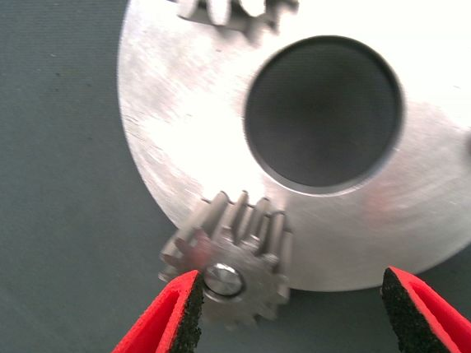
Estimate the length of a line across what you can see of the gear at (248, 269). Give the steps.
Real span ≈ 4.1 cm
Endpoints: (187, 219), (286, 300)
Span in the image = √((286 − 187)² + (300 − 219)²) = 128 px
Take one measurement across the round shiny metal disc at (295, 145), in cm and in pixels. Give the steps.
Real span ≈ 11.8 cm
Endpoints: (129, 145), (466, 145)
Span in the image = 466 − 129 = 337 px
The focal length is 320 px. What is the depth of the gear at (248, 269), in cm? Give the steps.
Distance from the camera = focal length × real span ÷ span in the image = 320 × 4.1 ÷ 128 = 10.2 cm
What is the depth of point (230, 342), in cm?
16.3
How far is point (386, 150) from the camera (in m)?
0.11
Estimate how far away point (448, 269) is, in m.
0.13
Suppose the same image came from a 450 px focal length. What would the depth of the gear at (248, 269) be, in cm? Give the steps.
Distance from the camera = focal length × real span ÷ span in the image = 450 × 4.1 ÷ 128 = 14.4 cm
